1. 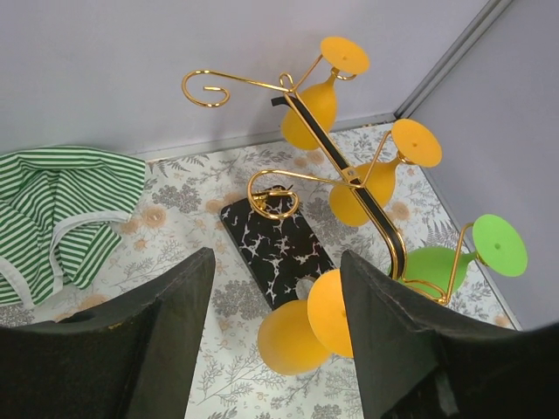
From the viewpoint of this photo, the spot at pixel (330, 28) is 546 mm away.
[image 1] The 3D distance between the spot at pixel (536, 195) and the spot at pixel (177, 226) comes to 695 mm.
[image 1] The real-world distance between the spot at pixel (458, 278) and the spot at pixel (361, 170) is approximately 196 mm.
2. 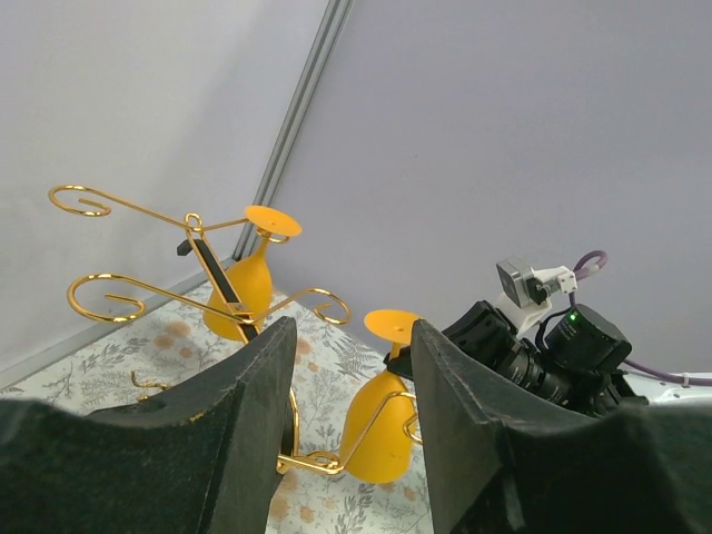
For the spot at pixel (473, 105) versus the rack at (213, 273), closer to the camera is the rack at (213, 273).
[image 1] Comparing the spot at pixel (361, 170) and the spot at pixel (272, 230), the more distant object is the spot at pixel (272, 230).
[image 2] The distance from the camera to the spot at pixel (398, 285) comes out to 927 mm.
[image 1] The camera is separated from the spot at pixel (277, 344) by 363 mm.
